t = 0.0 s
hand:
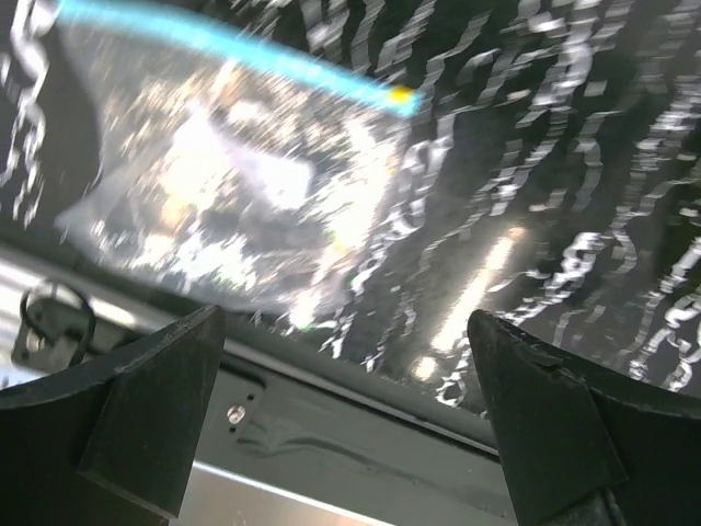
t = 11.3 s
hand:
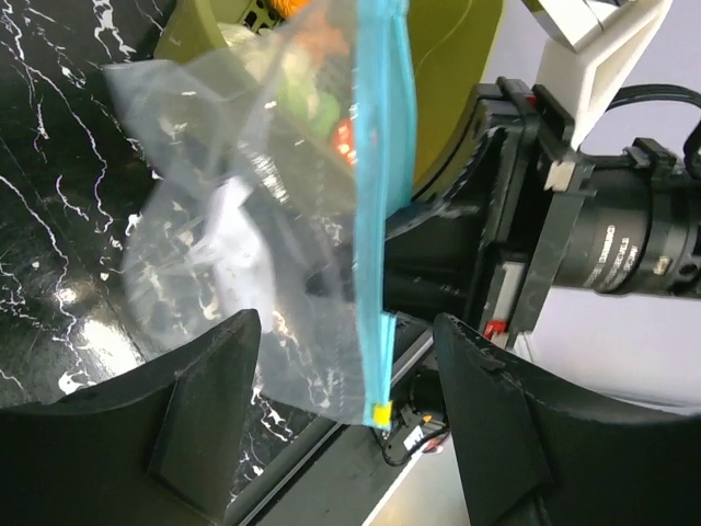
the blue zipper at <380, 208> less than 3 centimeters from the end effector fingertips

nope

